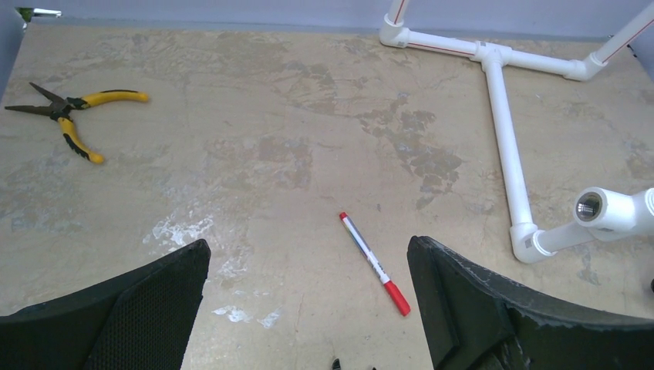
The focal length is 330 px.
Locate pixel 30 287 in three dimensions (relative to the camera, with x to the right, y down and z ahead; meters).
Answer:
(-0.312, 0.103, 0.339)

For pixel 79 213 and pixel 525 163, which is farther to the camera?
pixel 525 163

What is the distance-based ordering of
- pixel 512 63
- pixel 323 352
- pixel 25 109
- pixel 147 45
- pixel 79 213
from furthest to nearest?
pixel 512 63, pixel 147 45, pixel 25 109, pixel 79 213, pixel 323 352

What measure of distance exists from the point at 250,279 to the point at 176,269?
0.939 ft

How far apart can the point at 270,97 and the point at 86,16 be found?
331 millimetres

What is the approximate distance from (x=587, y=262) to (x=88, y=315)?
22.24 inches

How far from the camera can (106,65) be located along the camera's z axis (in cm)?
47.3

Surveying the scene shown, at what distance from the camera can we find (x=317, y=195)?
1.427 feet

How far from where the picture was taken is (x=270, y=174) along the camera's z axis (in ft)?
1.437

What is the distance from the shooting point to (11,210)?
1.208ft

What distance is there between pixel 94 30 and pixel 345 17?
1.325 ft

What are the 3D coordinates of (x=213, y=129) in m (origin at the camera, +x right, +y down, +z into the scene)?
(-0.164, -0.081, 0.455)

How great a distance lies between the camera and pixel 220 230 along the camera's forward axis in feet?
1.297

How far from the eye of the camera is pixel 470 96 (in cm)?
55.9

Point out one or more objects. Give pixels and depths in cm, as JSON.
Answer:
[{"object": "marker", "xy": [374, 264], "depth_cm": 39.9}]

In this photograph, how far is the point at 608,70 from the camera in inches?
25.69

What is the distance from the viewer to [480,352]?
0.078 m

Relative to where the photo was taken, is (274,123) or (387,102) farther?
(387,102)
